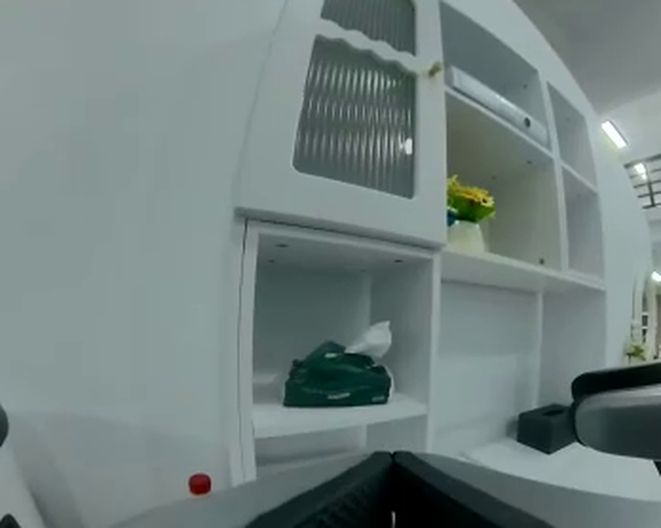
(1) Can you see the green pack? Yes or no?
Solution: Yes
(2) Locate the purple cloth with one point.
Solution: This image doesn't seem to have a purple cloth in it.
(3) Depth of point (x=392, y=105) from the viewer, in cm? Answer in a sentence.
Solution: Seen from the camera, point (x=392, y=105) lies at a depth of 42.8 cm.
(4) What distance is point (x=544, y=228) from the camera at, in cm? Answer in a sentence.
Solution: As far as I can tell, point (x=544, y=228) is 60.9 cm from the camera.
